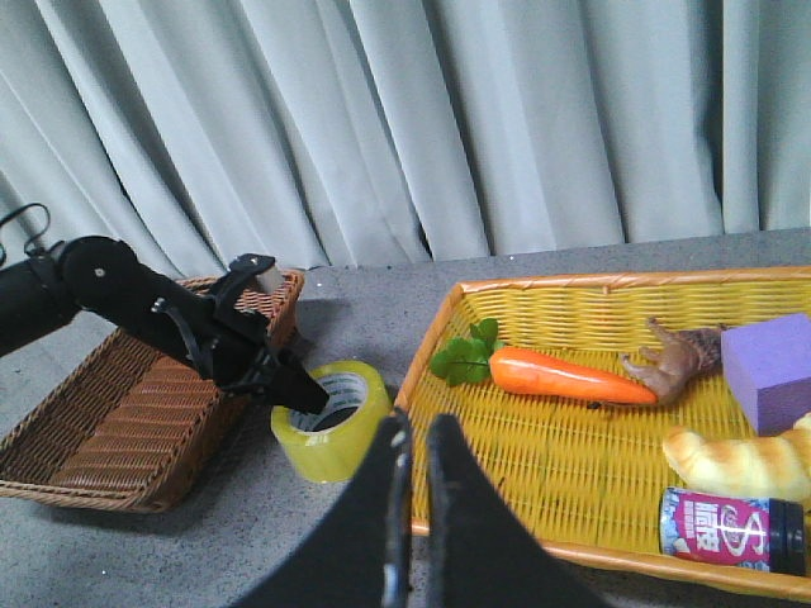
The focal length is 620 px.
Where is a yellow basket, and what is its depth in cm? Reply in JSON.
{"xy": [584, 474], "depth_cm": 47.5}
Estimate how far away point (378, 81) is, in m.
0.676
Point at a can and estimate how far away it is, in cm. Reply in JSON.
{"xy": [748, 532], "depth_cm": 35.7}
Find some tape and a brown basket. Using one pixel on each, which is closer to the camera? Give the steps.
Tape: at (325, 443), depth ~ 53.0 cm
Brown basket: at (122, 437), depth ~ 67.4 cm
Depths: 53.0 < 67.4
Answer: tape
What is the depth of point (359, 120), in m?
0.709
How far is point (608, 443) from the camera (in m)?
0.492
